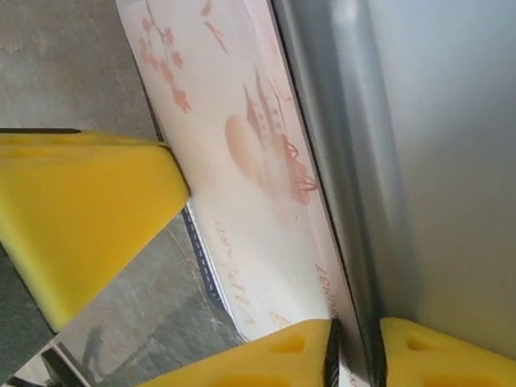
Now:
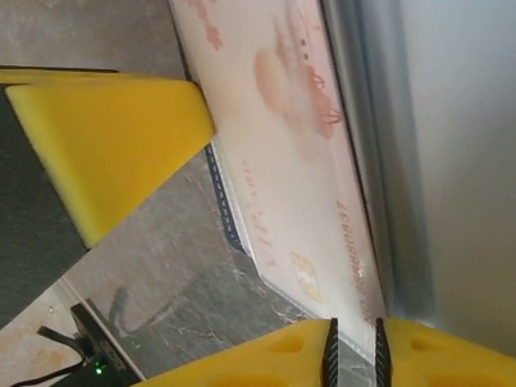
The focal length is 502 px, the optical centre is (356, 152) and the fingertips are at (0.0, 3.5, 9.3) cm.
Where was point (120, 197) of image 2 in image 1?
[92, 276]
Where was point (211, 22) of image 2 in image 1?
[179, 86]
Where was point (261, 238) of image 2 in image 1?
[238, 297]
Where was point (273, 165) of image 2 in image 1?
[248, 225]
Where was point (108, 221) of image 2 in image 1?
[78, 302]
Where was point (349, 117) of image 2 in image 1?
[325, 186]
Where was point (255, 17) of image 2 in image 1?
[225, 82]
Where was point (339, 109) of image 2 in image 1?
[315, 177]
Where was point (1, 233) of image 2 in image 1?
out of view
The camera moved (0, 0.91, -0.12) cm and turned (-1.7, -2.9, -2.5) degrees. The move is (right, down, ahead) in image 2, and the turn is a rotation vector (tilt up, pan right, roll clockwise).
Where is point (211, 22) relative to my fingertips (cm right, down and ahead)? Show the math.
In image 1: (179, 86)
Lens distortion: small
Without the rotation = (179, 86) rotated by (1.7, 2.9, 2.5) degrees = (210, 65)
Shift in y = 65 - 22 = 43 px
Pixels from centre = 65 - 152 = -87 px
Depth = (focal length × move down - pixels from centre × move ahead) / shift = (502 × 0.91 - (-87) × (-0.12)) / 43 = (456.82 - 10.44) / 43 = 446.38 / 43 = 10.4 cm
Right of the camera = (x - centre x) × depth / focal length = (211 - 356) × 10.4 / 502 = -3.0 cm
Down from the camera = (y - centre y) × depth / focal length = (22 - 152) × 10.4 / 502 = -2.7 cm
Offset = (right, down, depth) - fingertips = (-3.0, -2.7, 10.4) - (0.0, 3.5, 9.3) = (-3.0, -6.2, 1.1) cm
Would the fingertips close on that exact spot? no
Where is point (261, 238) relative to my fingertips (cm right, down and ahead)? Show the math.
In image 1: (238, 297)
Lens distortion: small
Without the rotation = (238, 297) rotated by (1.7, 2.9, 2.5) degrees = (260, 275)
Shift in y = 275 - 238 = 37 px
Pixels from centre = 275 - 152 = 123 px
Depth = (focal length × move down - pixels from centre × move ahead) / shift = (502 × 0.91 - 123 × (-0.12)) / 37 = (456.82 - (-14.76)) / 37 = 471.58 / 37 = 12.7 cm
Right of the camera = (x - centre x) × depth / focal length = (261 - 356) × 12.7 / 502 = -2.4 cm
Down from the camera = (y - centre y) × depth / focal length = (238 - 152) × 12.7 / 502 = 2.2 cm
Offset = (right, down, depth) - fingertips = (-2.4, 2.2, 12.7) - (0.0, 3.5, 9.3) = (-2.4, -1.3, 3.4) cm
Would the fingertips close on that exact spot? no
